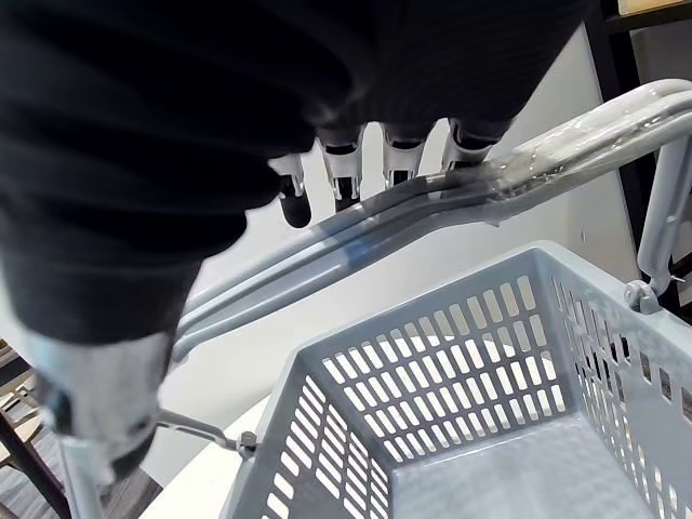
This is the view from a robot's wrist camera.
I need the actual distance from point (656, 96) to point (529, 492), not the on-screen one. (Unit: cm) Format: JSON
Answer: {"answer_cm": 33.2}
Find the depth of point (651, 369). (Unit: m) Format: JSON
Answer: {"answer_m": 0.178}
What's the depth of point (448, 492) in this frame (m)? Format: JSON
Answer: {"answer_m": 0.326}
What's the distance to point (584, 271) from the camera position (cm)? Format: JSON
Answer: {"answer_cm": 21.0}
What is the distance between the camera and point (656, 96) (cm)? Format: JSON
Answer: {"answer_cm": 8.5}
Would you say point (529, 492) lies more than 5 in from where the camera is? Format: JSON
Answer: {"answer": true}
